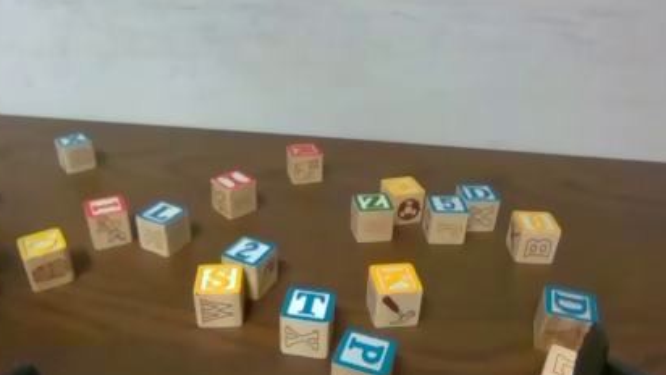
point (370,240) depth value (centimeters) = 44.0
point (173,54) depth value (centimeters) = 60.0
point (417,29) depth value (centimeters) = 56.4
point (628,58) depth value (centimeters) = 56.1
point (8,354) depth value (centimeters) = 30.9
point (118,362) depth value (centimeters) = 30.9
